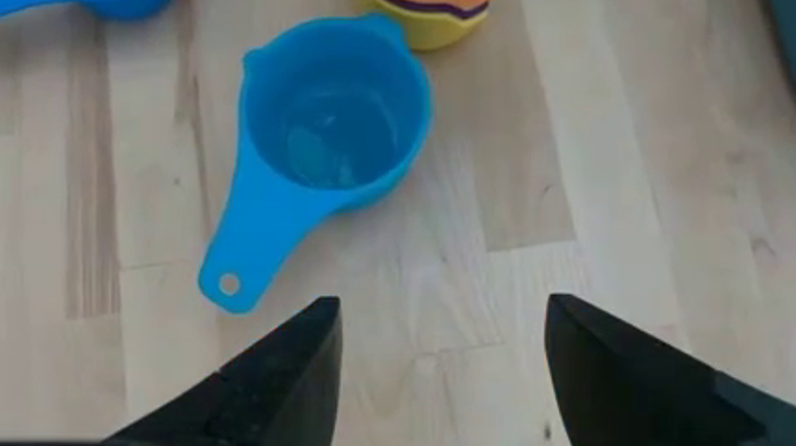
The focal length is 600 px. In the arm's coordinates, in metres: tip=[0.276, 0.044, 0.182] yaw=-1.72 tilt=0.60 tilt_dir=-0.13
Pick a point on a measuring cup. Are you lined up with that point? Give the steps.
Measuring cup: at (334, 113)
Going straight down, the gripper lands at: (411, 347)
Offset right in the image: about -0.041 m
Offset up in the image: about 0.122 m
Image right, in the arm's axes = (cos(yaw), sin(yaw)) = (cos(-1.72), sin(-1.72)) = (-0.149, -0.989)
Image up, in the arm's axes = (-sin(yaw), cos(yaw)) = (0.989, -0.149)
Move = offset right * image right + offset up * image up = -0.041 * (-0.149, -0.989) + 0.122 * (0.989, -0.149) = (0.127, 0.022) m
Target = tip + move = (0.276, 0.044) + (0.127, 0.022) = (0.403, 0.066) m
Length of the move = sqrt(0.127^2 + 0.022^2) = 0.129 m
Lined up (within 0.02 m)? 0.129 >= 0.02, so no
